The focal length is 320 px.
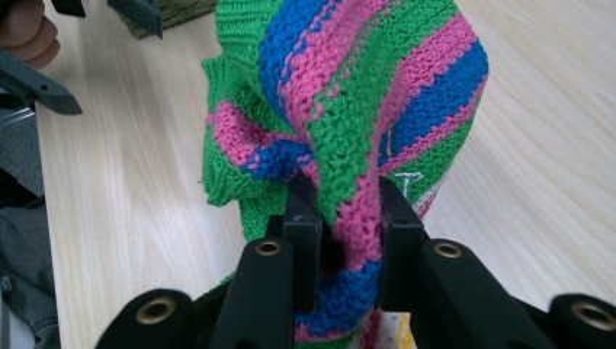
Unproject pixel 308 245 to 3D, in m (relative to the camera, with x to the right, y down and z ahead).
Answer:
(0.000, 0.016, 0.072)

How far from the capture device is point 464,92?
10.0cm

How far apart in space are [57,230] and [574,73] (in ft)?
1.377

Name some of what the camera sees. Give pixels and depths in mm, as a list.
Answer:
- knitted cloth (349, 115): 76 mm

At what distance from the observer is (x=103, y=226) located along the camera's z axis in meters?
0.235

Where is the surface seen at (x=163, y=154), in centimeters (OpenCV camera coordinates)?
(-11.7, -1.6, 25.6)

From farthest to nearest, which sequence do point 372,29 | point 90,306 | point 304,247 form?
point 90,306 → point 372,29 → point 304,247

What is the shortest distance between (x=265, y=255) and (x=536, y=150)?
239 mm

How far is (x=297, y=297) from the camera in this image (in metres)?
0.075

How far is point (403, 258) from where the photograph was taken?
72 millimetres

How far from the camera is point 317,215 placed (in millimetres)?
76

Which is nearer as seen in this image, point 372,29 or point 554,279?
point 372,29

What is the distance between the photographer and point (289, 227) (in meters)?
0.072

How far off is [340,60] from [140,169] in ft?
0.740

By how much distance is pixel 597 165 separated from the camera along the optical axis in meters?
0.217

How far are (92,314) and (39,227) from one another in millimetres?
196

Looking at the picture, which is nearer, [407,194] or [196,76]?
[407,194]

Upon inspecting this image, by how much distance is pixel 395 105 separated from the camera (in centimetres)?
9.7
